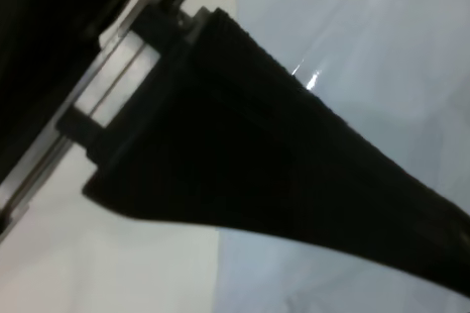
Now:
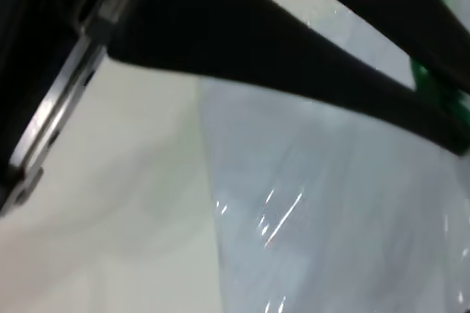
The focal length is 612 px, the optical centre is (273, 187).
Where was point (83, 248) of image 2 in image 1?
[72, 194]
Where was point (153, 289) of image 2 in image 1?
[148, 241]
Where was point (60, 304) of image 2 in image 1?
[45, 250]
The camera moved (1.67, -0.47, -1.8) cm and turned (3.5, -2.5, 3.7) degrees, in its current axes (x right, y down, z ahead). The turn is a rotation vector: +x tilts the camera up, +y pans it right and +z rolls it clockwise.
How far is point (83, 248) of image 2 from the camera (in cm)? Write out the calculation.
Same point in image 1: (72, 194)
Lens distortion: small
With the camera's turn undone = (72, 194) rotated by (-3.5, 2.5, -3.7) degrees = (103, 243)
Parallax in x = 103 - 83 = 20 px
Pixels from centre = 103 - 273 = -170 px
Depth = (focal length * move right - pixels from centre * move ahead) / parallax = (612 * 1.67 - (-170) * (-1.8)) / 20 = (1022.04 - 306) / 20 = 716.04 / 20 = 35.8 cm
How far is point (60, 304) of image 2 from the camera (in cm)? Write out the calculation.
Same point in image 1: (45, 250)
Lens distortion: small
With the camera's turn undone = (45, 250) rotated by (-3.5, 2.5, -3.7) degrees = (79, 301)
Parallax in x = 79 - 60 = 19 px
Pixels from centre = 79 - 273 = -194 px
Depth = (focal length * move right - pixels from centre * move ahead) / parallax = (612 * 1.67 - (-194) * (-1.8)) / 19 = (1022.04 - 349.2) / 19 = 672.84 / 19 = 35.4 cm
